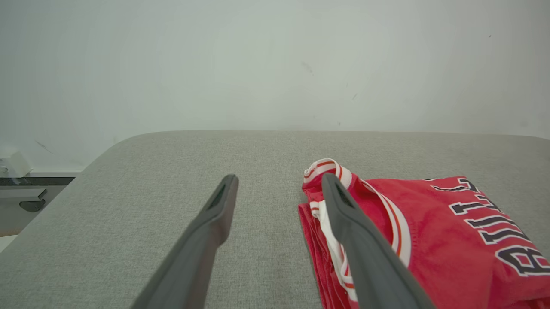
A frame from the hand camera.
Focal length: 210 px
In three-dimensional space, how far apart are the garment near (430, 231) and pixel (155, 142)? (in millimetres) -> Around 430 millimetres.
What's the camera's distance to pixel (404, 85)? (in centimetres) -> Close to 64.9 centimetres.
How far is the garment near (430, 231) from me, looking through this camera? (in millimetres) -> Roughly 181 millimetres.
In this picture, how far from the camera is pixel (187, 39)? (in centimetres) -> 55.1 centimetres from the camera.
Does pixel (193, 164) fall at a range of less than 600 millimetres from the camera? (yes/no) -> yes
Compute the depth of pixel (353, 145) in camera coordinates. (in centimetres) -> Roughly 37.8 centimetres.
